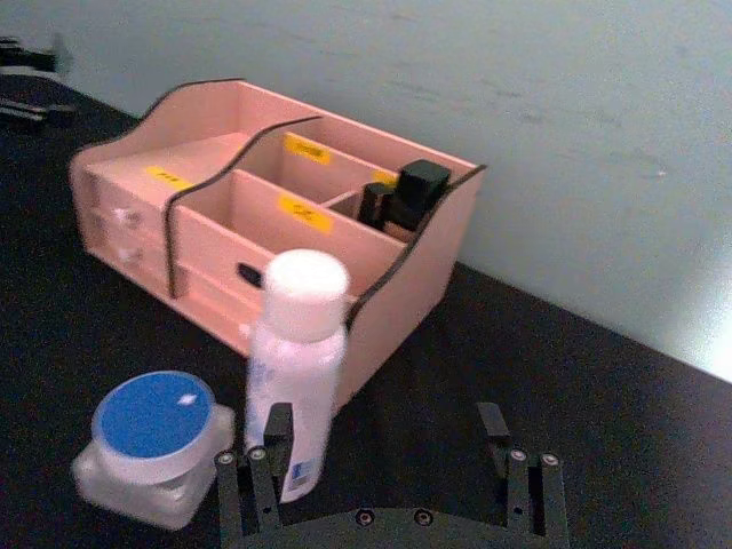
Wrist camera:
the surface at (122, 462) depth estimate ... 20.2 centimetres.
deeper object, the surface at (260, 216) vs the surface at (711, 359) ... The surface at (711, 359).
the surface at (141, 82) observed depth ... 68.2 centimetres.
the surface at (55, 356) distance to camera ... 30.5 centimetres.
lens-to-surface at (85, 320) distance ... 33.8 centimetres.
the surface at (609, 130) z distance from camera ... 39.6 centimetres.
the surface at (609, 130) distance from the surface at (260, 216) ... 31.3 centimetres.
